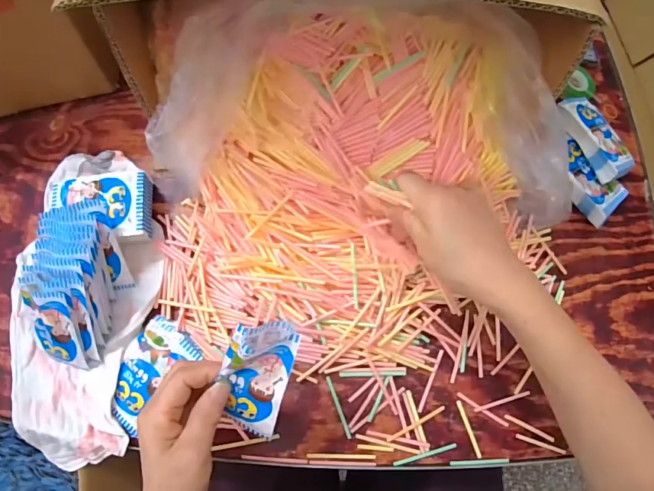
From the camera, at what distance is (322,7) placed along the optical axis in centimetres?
42.3

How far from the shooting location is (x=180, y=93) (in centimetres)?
37.2

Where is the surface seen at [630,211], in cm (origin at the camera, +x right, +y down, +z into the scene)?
(37.7, -4.8, 49.7)

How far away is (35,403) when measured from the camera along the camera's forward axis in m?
0.405

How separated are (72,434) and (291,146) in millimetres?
360

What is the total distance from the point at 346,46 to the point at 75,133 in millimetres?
344

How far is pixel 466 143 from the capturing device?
1.485 ft

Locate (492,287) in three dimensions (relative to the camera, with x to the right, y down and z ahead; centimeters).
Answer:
(11.6, 2.8, 31.8)

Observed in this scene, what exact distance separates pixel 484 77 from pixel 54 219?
0.440 meters

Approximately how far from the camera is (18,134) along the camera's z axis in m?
0.520

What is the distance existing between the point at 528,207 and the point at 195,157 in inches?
13.48

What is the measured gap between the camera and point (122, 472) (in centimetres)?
40.5

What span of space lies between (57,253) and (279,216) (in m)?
0.212

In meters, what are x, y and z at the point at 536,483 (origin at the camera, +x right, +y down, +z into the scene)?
(0.516, 0.560, 0.958)

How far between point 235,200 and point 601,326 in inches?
16.00

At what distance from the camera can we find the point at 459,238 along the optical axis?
0.333m

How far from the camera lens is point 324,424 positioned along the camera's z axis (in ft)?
1.377

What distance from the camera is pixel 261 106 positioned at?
43.0cm
